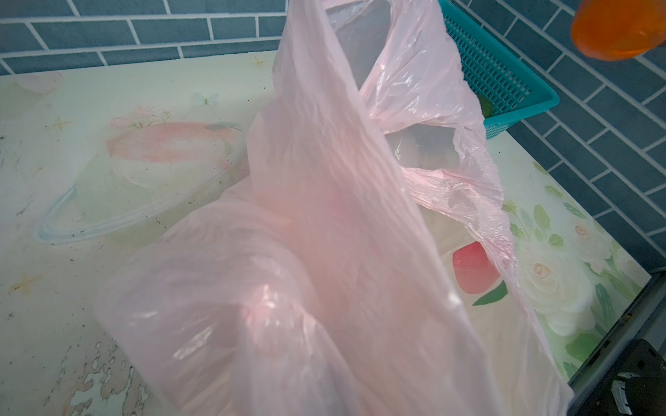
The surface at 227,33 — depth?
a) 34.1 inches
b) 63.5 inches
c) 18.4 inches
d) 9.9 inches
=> c) 18.4 inches
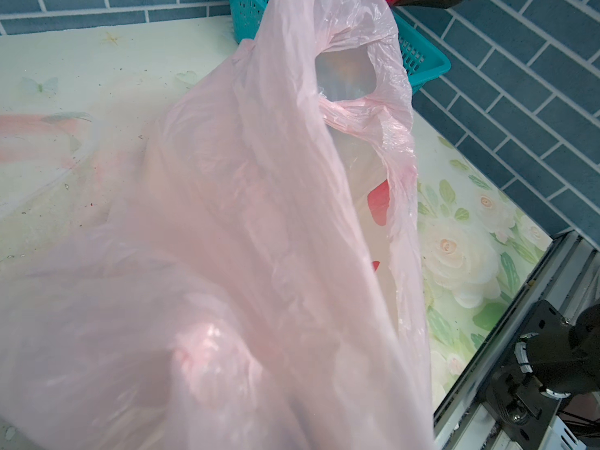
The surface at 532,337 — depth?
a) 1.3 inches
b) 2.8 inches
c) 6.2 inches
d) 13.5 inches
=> d) 13.5 inches
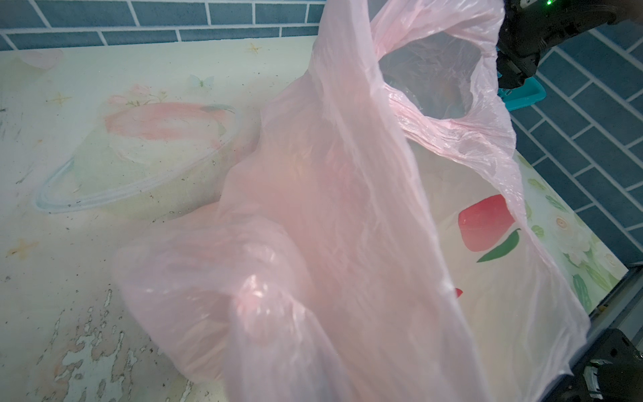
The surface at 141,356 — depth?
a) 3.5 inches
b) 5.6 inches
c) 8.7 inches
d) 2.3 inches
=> c) 8.7 inches
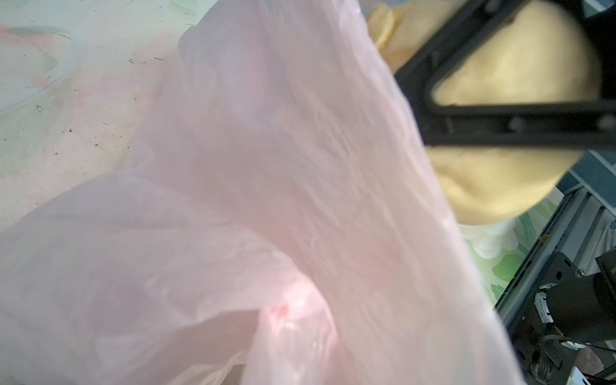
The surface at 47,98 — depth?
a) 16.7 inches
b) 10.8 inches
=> b) 10.8 inches
